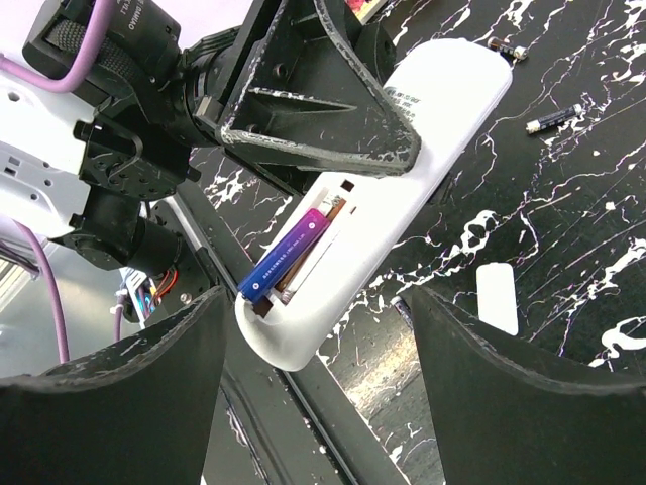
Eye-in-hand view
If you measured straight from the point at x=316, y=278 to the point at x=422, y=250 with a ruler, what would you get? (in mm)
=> About 234 mm, straight-line.
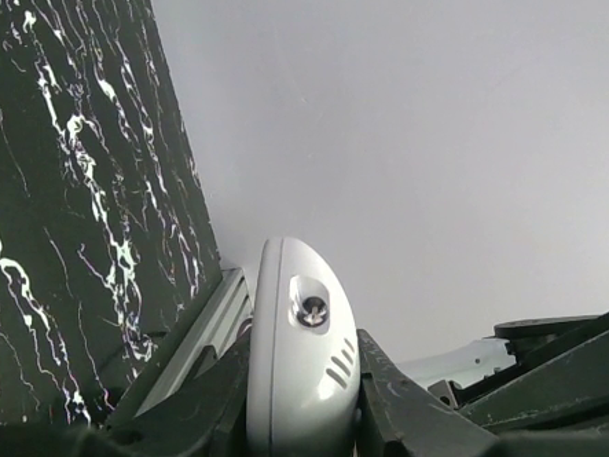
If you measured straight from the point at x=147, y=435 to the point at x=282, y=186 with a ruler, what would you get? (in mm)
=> About 703 mm, straight-line.
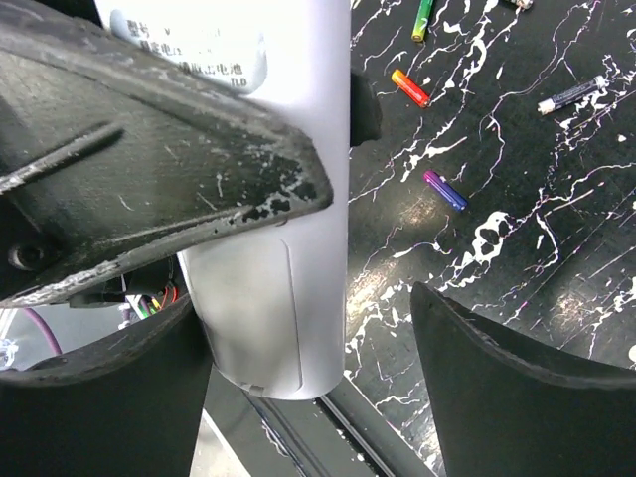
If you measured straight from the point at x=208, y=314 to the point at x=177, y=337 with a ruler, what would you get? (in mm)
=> About 12 mm, straight-line.
